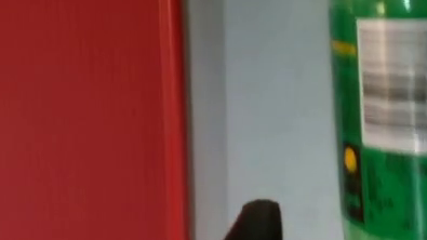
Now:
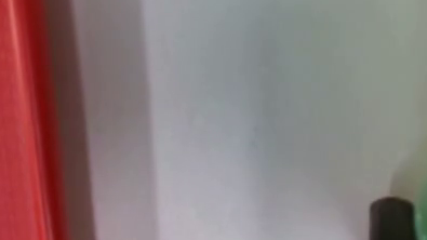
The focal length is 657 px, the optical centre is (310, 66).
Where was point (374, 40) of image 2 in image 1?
out of view
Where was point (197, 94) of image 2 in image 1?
out of view
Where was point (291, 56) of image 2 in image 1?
out of view
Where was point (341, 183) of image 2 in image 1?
out of view
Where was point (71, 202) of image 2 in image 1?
out of view
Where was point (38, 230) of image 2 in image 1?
out of view
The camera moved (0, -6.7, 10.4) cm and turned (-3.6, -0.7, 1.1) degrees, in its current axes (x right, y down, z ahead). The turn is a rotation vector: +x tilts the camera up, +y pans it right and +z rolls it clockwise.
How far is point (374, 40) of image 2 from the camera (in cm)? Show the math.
Match in image 1: out of view, so can't triangulate
Estimated depth: about 10.4 cm
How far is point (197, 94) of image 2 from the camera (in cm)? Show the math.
Match in image 1: out of view, so can't triangulate
Estimated depth: about 10.6 cm
